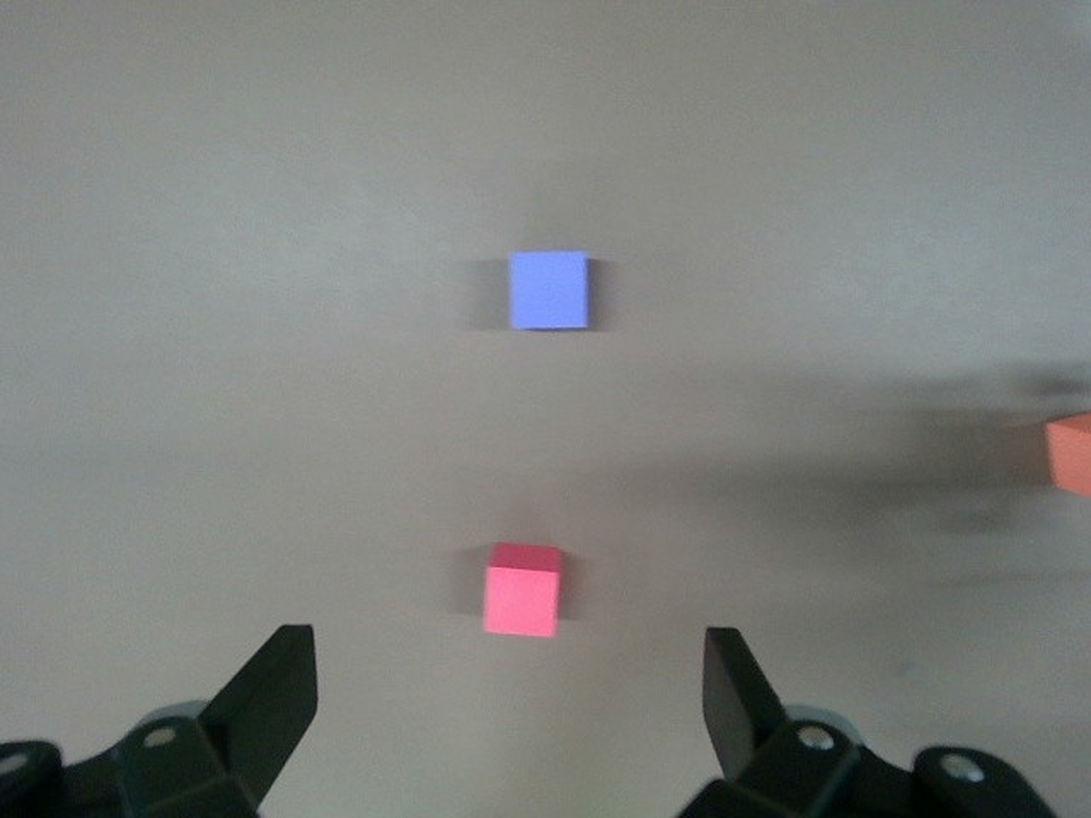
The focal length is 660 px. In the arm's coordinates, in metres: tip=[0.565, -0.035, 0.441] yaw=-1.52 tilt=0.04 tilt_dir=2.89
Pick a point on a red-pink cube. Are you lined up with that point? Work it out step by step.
Red-pink cube: at (524, 571)
Going straight down, the gripper lands at: (546, 421)
Error right in the picture ≈ -0.020 m
Error up in the picture ≈ -0.124 m
Picture right, in the arm's axes = (cos(yaw), sin(yaw)) = (cos(-1.52), sin(-1.52)) = (0.051, -0.999)
Picture up, in the arm's axes = (-sin(yaw), cos(yaw)) = (0.999, 0.051)
Move = error right * picture right + error up * picture up = -0.020 * (0.051, -0.999) + (-0.124) * (0.999, 0.051) = (-0.125, 0.014) m
New position = tip + move = (0.565, -0.035) + (-0.125, 0.014) = (0.440, -0.021) m
Distance to move = sqrt((-0.125)^2 + 0.014^2) = 0.126 m
Lined up (within 0.02 m)? 0.126 >= 0.02, so no
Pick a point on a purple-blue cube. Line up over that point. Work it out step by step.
Purple-blue cube: at (548, 276)
Going straight down, the gripper lands at: (546, 421)
Error right in the picture ≈ 0.005 m
Error up in the picture ≈ 0.126 m
Picture right, in the arm's axes = (cos(yaw), sin(yaw)) = (cos(-1.52), sin(-1.52)) = (0.051, -0.999)
Picture up, in the arm's axes = (-sin(yaw), cos(yaw)) = (0.999, 0.051)
Move = error right * picture right + error up * picture up = 0.005 * (0.051, -0.999) + 0.126 * (0.999, 0.051) = (0.126, 0.001) m
New position = tip + move = (0.565, -0.035) + (0.126, 0.001) = (0.691, -0.034) m
Distance to move = sqrt(0.126^2 + 0.001^2) = 0.126 m
Lined up to begin with (within 0.02 m)? 0.126 >= 0.02, so no
